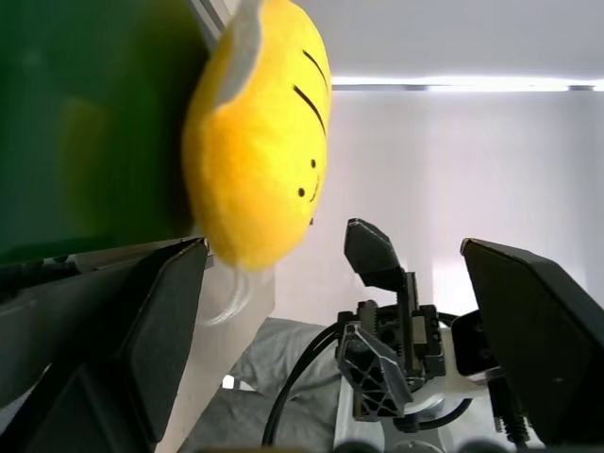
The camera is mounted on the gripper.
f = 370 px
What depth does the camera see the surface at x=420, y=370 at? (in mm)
It's roughly 215 mm from the lens.
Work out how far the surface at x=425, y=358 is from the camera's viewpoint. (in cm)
Maybe 21.7 cm.
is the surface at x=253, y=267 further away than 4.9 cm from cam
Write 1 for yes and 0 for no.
1
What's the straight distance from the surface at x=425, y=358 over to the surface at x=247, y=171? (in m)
Looks like 0.180 m.
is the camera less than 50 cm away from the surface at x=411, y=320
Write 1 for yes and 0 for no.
1
